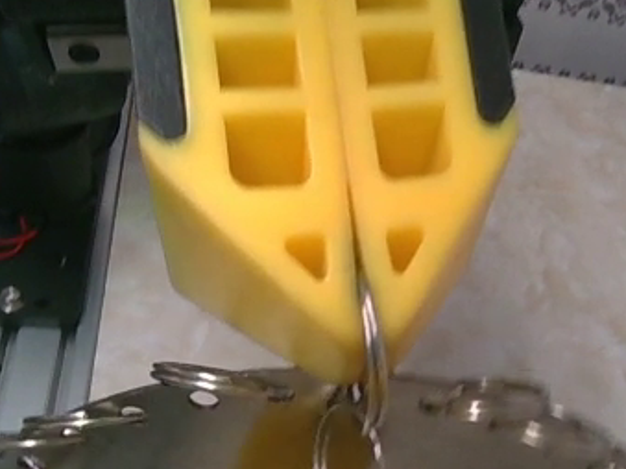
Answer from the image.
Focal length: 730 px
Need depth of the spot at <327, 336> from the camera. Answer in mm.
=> approx. 91 mm
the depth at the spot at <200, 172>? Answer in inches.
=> approx. 4 in
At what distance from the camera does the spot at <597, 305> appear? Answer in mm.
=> approx. 511 mm
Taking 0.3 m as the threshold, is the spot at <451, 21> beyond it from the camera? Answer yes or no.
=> no
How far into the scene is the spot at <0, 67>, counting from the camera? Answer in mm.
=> approx. 367 mm
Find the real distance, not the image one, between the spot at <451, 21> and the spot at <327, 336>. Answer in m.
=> approx. 0.05 m
